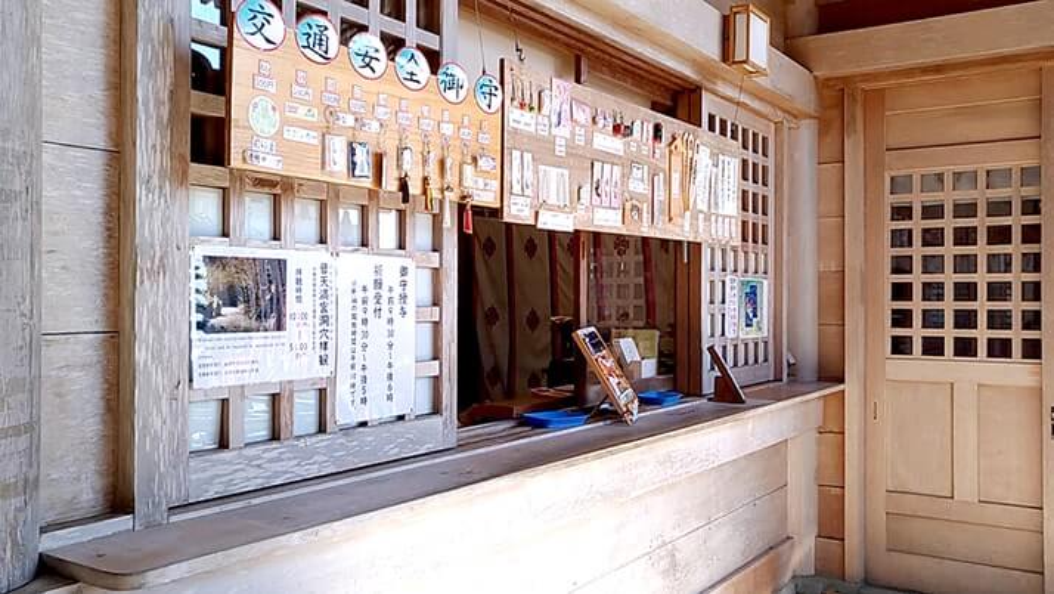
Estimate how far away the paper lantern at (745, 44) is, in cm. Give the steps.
Edge pixels: (748, 4), (748, 73)
Real size ≈ 25.5 cm
Apparent size = 73 − 4 = 69 px
Focal length ≈ 890 px
Distance = focal length × real size ÷ apparent size = 890 × 25.5 ÷ 69 = 328.9 cm
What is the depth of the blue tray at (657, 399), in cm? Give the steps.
Edge pixels: (638, 397), (683, 397)
Real size ≈ 16.7 cm
Apparent size = 683 − 638 = 45 px
Distance = focal length × real size ÷ apparent size = 890 × 16.7 ÷ 45 = 330.3 cm
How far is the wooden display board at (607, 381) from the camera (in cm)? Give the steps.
Edge pixels: (592, 325), (623, 421)
Real size ≈ 32.2 cm
Apparent size = √((623 − 592)² + (421 − 325)²) = 101 px
Distance = focal length × real size ÷ apparent size = 890 × 32.2 ÷ 101 = 283.7 cm
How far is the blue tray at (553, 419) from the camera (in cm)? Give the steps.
Edge pixels: (520, 422), (588, 416)
Real size ≈ 20.8 cm
Apparent size = √((588 − 520)² + (422 − 416)²) = 68 px
Distance = focal length × real size ÷ apparent size = 890 × 20.8 ÷ 68 = 272.2 cm
